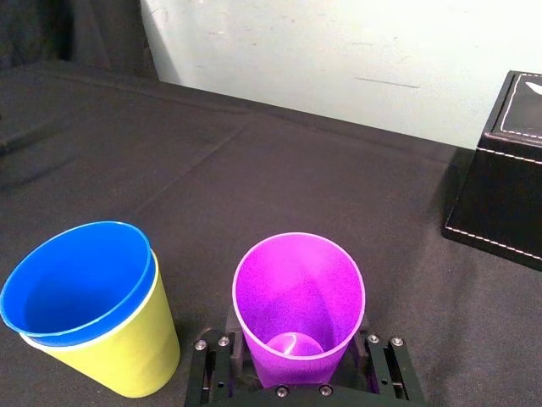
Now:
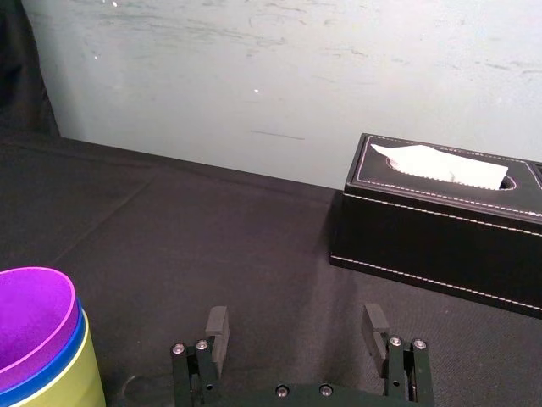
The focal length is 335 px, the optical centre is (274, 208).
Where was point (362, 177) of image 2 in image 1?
[507, 127]
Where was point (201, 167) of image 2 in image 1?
[297, 114]
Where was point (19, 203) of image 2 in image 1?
[124, 143]
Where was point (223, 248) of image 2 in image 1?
[314, 205]
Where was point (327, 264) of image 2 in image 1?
[438, 237]
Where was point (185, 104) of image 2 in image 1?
[285, 48]
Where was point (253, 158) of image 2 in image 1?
[355, 109]
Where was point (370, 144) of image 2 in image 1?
[524, 83]
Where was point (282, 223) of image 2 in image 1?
[385, 182]
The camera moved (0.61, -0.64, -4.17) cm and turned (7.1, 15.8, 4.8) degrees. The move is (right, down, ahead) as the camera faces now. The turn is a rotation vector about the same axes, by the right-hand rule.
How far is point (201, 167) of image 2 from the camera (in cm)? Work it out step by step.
Same point in image 1: (297, 114)
Lens distortion: small
With the camera's turn undone = (297, 114) rotated by (-7.1, -15.8, -4.8) degrees = (198, 158)
Disparity in y = 158 - 167 = -9 px, too small to triangulate
Depth by eye: about 49.3 cm
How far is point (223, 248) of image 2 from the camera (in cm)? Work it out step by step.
Same point in image 1: (314, 205)
Lens distortion: small
With the camera's turn undone = (314, 205) rotated by (-7.1, -15.8, -4.8) degrees = (222, 248)
Disparity in x = 222 - 223 = -1 px, too small to triangulate
Depth by eye: about 35.3 cm
